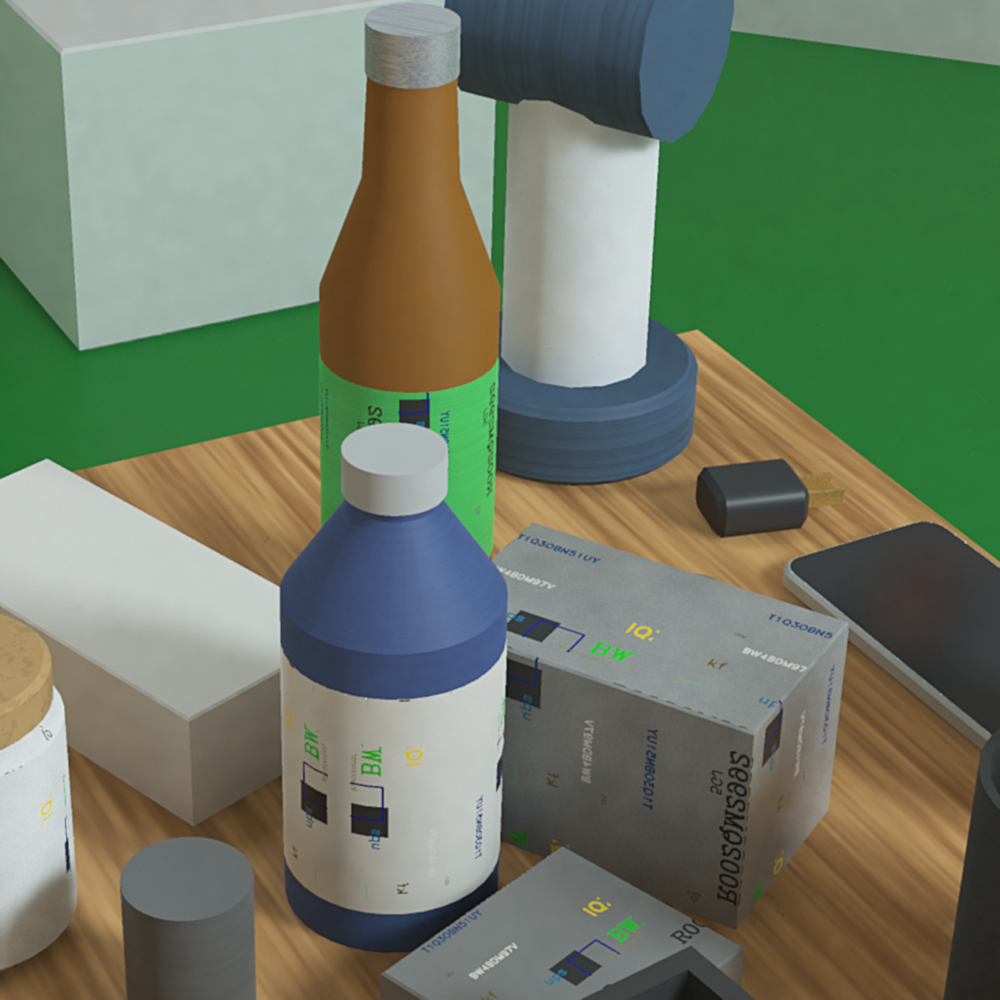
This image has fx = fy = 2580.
Of the plug at (x=760, y=497) and the box at (x=663, y=721), the one in front from the camera's view is the box.
The spot at pixel (x=624, y=477) lies at roughly 101.5 cm from the camera.
Of the spot at pixel (x=555, y=17) and the bottle at (x=391, y=704), the more distant from the viewpoint is the spot at pixel (x=555, y=17).
The straight-line distance between the bottle at (x=391, y=704) and the box at (x=663, y=721) is 8.8 cm.
From the camera's viewpoint, the farther of the spot at pixel (x=204, y=165) and the spot at pixel (x=564, y=598) is the spot at pixel (x=204, y=165).
The picture puts the spot at pixel (x=38, y=899) at a depth of 75.2 cm.
The spot at pixel (x=454, y=897) has a depth from the camera of 77.1 cm.
